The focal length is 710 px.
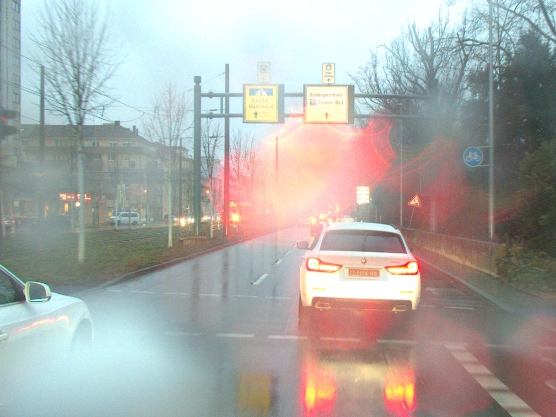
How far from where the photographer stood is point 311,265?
31.9 feet

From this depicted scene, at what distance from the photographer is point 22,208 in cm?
8220

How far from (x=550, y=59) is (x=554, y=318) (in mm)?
13396

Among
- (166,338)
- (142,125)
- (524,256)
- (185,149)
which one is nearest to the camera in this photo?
(166,338)

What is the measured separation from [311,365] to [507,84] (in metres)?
14.8

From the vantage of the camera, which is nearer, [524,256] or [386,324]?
[386,324]

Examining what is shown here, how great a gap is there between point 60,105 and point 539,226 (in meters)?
12.6

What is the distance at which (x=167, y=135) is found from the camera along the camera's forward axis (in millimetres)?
28495

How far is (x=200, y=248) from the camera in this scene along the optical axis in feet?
101

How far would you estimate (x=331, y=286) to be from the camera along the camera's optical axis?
9.67 m

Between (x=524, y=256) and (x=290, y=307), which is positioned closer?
(x=290, y=307)

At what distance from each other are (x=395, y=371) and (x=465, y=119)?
44.7 feet

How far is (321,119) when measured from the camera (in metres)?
32.6

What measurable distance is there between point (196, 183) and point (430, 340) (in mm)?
24525

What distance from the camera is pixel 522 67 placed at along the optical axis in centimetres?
2238

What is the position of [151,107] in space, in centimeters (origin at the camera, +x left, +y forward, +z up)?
(564, 3230, 432)

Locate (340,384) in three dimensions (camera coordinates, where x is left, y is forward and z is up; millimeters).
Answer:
(-840, 9424, -2247)

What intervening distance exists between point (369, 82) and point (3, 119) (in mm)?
22261

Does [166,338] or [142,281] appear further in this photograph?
[142,281]

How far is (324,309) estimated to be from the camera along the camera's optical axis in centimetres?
961

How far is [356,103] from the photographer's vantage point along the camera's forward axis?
32498mm

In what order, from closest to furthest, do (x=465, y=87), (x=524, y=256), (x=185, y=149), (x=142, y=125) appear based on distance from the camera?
1. (x=524, y=256)
2. (x=465, y=87)
3. (x=142, y=125)
4. (x=185, y=149)

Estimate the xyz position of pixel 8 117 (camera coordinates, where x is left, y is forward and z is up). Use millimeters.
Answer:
(4551, 12446, 1470)
